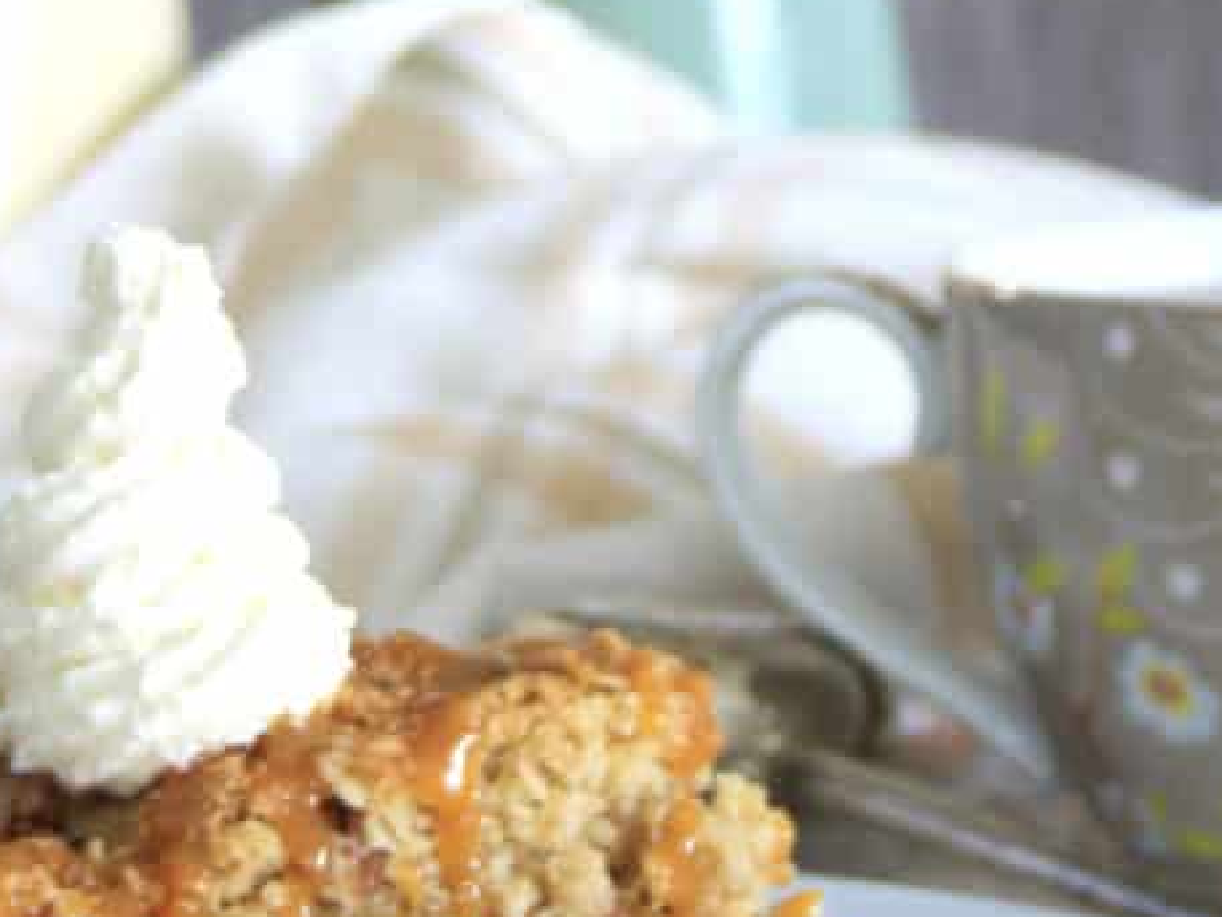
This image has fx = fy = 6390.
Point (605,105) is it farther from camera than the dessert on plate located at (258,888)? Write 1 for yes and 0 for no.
1
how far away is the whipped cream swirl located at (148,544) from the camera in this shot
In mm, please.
630 mm
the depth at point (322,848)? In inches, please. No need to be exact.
24 in
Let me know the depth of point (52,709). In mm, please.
625 mm
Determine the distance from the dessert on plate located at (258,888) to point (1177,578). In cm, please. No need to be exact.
13 cm
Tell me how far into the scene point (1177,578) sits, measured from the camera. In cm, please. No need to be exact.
69 cm
